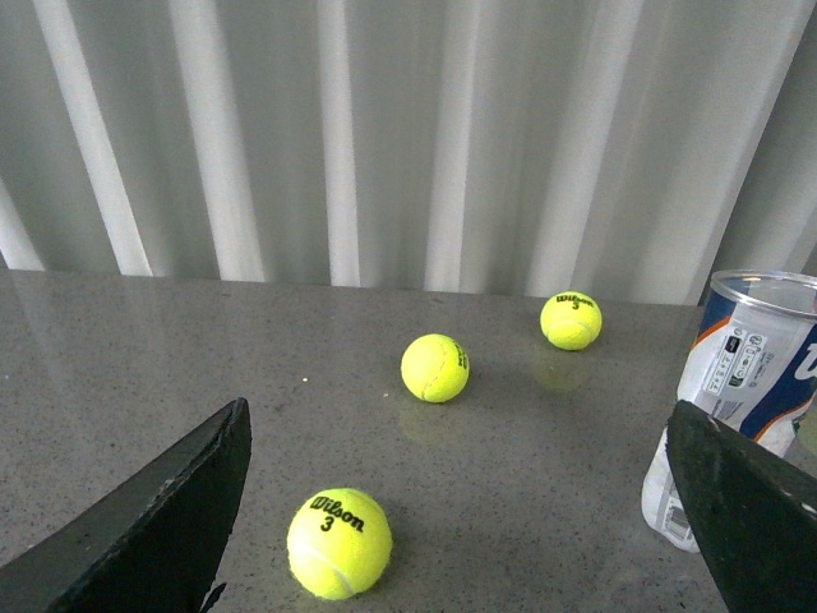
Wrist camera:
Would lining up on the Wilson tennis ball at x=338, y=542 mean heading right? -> no
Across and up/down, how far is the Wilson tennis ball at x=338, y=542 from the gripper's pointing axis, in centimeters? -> left 5.1 centimeters, then down 20.7 centimeters
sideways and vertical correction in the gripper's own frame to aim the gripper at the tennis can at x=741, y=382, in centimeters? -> right 19.4 centimeters, then down 12.0 centimeters
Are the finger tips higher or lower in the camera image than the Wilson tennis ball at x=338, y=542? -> higher
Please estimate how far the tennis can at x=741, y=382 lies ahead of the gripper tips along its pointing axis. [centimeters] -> 16.7 centimeters
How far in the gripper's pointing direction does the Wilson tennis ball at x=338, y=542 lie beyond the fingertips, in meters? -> 0.122 meters
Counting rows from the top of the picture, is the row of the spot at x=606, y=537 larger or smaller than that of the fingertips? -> larger
